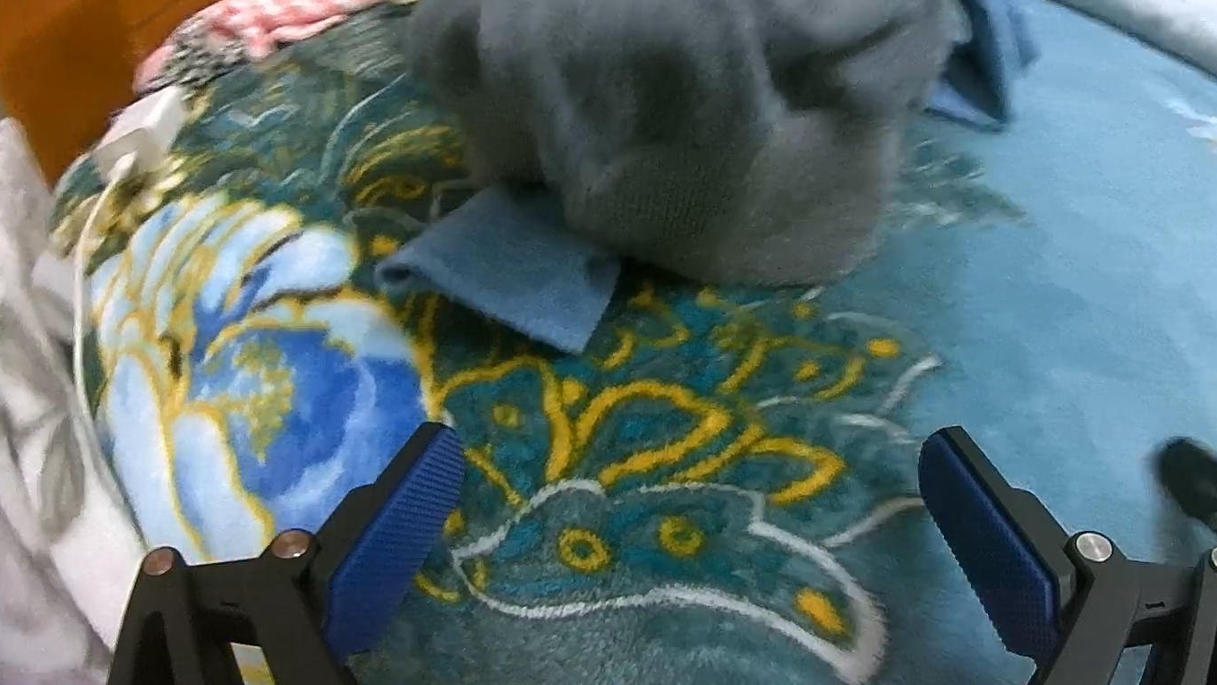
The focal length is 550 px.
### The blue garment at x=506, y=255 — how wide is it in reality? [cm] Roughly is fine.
5 cm

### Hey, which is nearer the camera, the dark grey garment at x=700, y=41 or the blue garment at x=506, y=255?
the dark grey garment

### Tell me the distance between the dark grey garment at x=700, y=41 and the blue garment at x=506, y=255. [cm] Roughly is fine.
7 cm

